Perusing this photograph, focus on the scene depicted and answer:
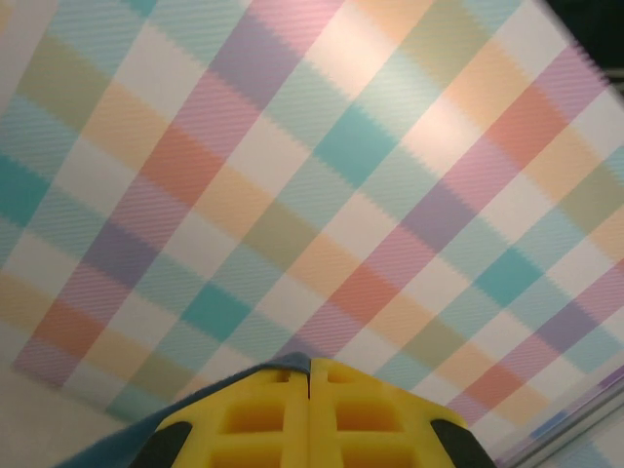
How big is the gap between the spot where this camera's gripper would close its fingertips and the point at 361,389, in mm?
22

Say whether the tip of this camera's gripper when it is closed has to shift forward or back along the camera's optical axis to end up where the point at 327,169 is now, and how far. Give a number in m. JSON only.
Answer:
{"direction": "forward", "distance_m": 0.296}

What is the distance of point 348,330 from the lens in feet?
1.535

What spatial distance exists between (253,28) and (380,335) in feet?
1.194

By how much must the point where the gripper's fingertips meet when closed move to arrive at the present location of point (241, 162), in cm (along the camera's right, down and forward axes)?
(-6.5, -10.8, 28.8)

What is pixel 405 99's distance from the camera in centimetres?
36.7

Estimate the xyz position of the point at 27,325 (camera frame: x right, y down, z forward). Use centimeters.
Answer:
(-32.4, 10.5, 44.0)

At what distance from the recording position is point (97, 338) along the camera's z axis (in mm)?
453

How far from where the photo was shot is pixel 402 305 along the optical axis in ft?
1.505

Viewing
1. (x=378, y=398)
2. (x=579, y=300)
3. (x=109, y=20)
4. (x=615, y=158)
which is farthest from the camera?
(x=579, y=300)

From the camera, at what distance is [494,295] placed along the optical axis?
46.1 centimetres

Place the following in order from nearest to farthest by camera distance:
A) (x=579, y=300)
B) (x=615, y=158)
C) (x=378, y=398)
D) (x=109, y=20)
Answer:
(x=378, y=398) → (x=109, y=20) → (x=615, y=158) → (x=579, y=300)

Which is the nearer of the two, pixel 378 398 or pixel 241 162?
pixel 378 398

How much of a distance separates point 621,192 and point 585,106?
113 millimetres

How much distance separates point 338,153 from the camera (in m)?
0.383

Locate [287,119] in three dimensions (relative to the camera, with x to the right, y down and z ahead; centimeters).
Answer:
(-1.8, -11.1, 36.7)

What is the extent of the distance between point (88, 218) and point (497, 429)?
1.995 ft

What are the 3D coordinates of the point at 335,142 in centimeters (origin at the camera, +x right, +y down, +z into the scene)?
(2.9, -9.2, 37.9)

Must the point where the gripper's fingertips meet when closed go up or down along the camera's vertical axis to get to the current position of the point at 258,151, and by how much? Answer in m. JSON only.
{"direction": "up", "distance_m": 0.118}

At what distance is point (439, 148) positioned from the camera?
1.271 feet

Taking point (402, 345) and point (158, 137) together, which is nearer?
point (158, 137)

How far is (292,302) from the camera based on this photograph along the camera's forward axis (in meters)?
0.448

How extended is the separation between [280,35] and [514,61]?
22.1 cm

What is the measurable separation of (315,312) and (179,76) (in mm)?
289

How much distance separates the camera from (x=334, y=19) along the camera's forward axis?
337 millimetres

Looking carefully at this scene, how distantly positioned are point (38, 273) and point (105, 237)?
91mm

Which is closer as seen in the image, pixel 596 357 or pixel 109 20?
pixel 109 20
